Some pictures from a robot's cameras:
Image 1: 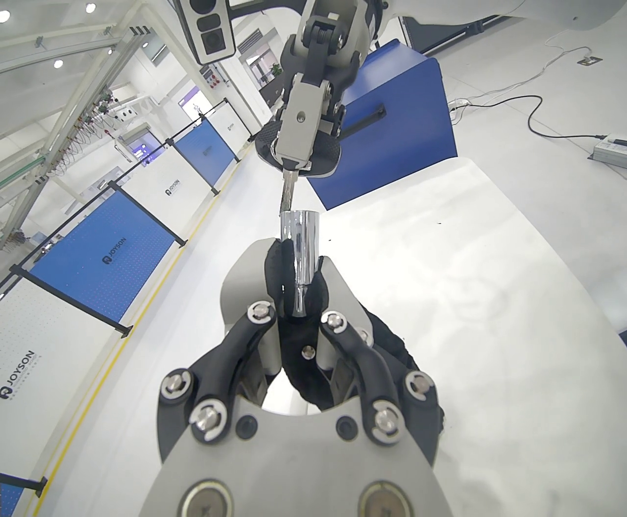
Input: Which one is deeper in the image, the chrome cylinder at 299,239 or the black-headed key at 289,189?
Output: The black-headed key, by depth.
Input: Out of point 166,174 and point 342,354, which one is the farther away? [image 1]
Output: Probably point 166,174.
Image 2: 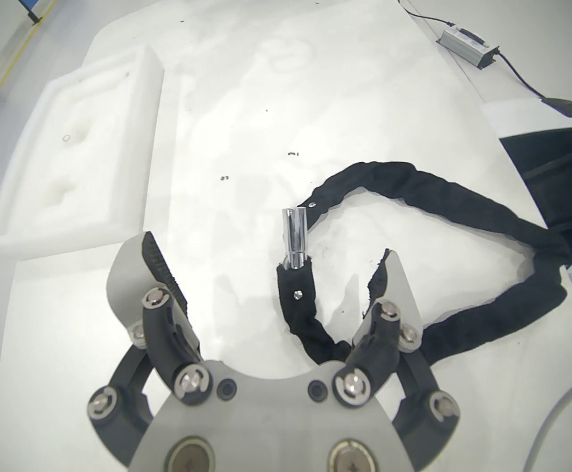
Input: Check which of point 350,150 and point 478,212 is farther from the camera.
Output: point 350,150
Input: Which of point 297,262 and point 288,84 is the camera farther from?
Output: Point 288,84 is deeper.
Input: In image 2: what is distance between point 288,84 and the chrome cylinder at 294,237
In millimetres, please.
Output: 228 millimetres
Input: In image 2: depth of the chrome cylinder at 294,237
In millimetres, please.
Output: 165 millimetres.
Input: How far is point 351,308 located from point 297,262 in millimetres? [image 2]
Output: 60 millimetres
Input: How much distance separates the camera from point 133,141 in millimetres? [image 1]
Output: 4804 millimetres, roughly.
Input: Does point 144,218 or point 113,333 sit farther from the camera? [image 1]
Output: Point 144,218 is further away.
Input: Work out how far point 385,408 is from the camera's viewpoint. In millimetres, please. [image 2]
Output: The depth is 145 millimetres.
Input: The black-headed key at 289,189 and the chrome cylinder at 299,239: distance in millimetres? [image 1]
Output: I'd say 58 millimetres.
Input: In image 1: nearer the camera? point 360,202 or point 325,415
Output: Point 325,415 is closer to the camera.
